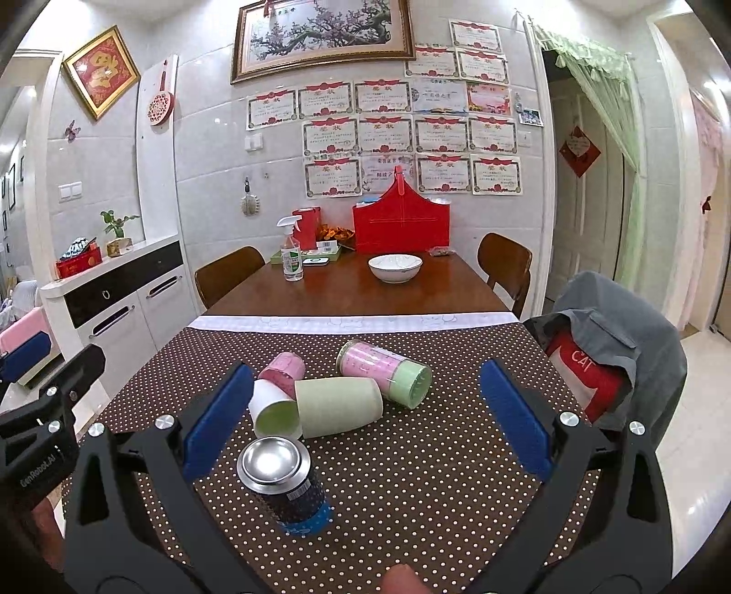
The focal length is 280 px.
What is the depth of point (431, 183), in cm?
131.1
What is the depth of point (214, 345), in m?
0.566
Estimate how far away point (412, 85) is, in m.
1.137
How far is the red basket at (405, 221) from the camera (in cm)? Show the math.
Actual span: about 41.7 cm
Edge pixels: (353, 212), (449, 206)
Span in pixels = sqrt((449 - 353)^2 + (212 - 206)^2) = 96 px
Depth = focal length * actual span / span in pixels = 280 * 41.7 / 96 = 121.6 cm
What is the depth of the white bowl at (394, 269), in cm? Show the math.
Actual span: about 14.9 cm
Edge pixels: (370, 268), (419, 268)
Span in pixels = 419 - 370 = 49 px
Depth = focal length * actual span / span in pixels = 280 * 14.9 / 49 = 85.1 cm
